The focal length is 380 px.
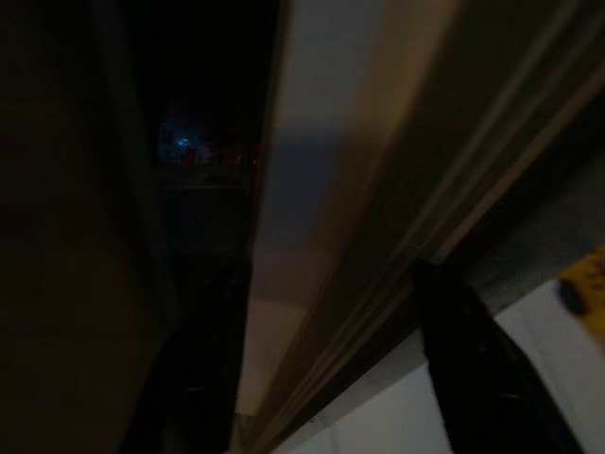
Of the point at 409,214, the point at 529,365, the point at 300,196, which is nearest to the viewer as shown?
the point at 529,365

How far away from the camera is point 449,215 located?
0.086 m

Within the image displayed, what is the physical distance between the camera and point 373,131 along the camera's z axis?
0.095m

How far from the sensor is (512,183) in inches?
3.22

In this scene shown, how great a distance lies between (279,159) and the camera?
10.8 cm

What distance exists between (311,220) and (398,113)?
0.151ft

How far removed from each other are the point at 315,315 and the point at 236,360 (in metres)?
0.087

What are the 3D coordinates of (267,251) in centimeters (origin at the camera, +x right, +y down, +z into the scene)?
(-1.3, 0.9, 14.2)

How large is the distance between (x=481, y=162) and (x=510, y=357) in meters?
0.041

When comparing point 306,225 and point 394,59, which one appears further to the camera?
point 306,225

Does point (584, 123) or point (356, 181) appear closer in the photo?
point (584, 123)

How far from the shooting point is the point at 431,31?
0.276 ft

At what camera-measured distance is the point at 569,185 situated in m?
0.079

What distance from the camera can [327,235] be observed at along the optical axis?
125 mm

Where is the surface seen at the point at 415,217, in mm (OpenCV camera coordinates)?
(27, -2, 91)

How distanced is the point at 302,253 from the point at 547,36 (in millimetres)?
93

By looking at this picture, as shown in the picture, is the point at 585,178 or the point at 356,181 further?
the point at 356,181

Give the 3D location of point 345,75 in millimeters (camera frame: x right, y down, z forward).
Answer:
(10, -36, 90)

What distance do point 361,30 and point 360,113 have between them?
0.060ft

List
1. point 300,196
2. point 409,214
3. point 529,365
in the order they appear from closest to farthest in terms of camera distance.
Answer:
point 529,365 < point 409,214 < point 300,196

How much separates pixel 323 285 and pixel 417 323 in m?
0.052

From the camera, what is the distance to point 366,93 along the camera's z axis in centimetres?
9.1

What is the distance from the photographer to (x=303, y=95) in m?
0.094
